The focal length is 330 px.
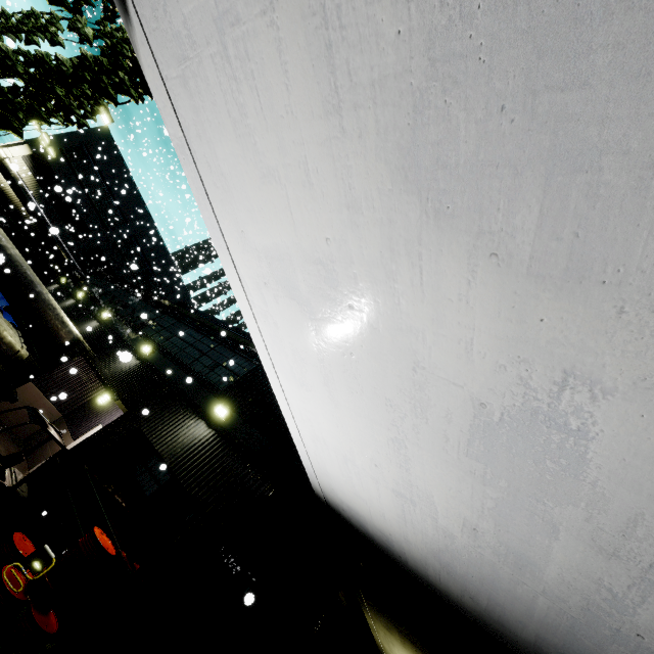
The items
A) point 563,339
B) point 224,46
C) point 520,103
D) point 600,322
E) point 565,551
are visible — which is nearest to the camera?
point 520,103

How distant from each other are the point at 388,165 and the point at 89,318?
2054 centimetres

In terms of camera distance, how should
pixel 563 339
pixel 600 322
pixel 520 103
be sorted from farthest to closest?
pixel 563 339, pixel 600 322, pixel 520 103

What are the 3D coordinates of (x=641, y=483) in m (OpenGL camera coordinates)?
(1.50, -0.75, -1.56)

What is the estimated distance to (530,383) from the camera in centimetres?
168

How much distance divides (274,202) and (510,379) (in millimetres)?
1889

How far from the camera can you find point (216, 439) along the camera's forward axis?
8383 millimetres

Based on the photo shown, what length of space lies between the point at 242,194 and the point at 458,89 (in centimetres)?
176

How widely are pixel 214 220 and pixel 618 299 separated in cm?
298

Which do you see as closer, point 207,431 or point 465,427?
point 465,427

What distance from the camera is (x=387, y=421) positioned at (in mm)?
2842

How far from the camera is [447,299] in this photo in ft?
5.79

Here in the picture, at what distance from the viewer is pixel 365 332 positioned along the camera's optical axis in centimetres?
240

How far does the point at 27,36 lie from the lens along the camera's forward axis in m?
2.20

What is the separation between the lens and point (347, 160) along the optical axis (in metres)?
1.74

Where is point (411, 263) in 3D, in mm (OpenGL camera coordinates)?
(464, 352, -1801)

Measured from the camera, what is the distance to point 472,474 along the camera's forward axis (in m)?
2.41

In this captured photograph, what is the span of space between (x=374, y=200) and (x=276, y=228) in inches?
38.3

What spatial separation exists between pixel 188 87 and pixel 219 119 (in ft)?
1.15

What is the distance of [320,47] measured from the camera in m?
1.52

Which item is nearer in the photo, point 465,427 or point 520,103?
point 520,103

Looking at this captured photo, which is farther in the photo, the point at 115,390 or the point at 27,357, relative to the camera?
the point at 27,357

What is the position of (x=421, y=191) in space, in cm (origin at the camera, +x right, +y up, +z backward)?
(45, 64, -155)
